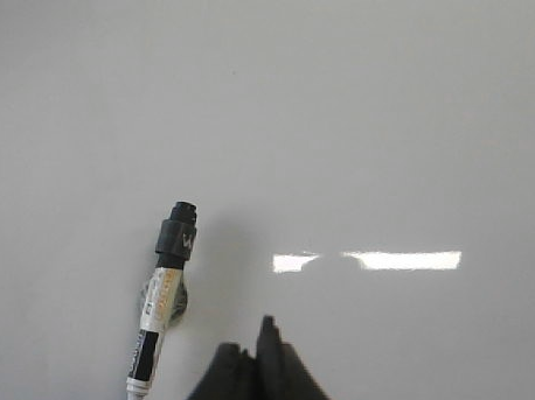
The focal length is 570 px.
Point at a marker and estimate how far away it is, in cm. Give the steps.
Position in the image: (175, 241)
Endpoints: (141, 313), (168, 320)
Size in the image = √((168 - 141)² + (320 - 313)²) = 28 px
Real size ≈ 1.7 cm
Depth = focal length × real size / size in the image = 570 × 1.7 / 28 = 34.6 cm
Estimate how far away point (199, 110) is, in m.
0.379
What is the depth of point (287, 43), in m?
0.387
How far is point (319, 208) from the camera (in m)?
0.375
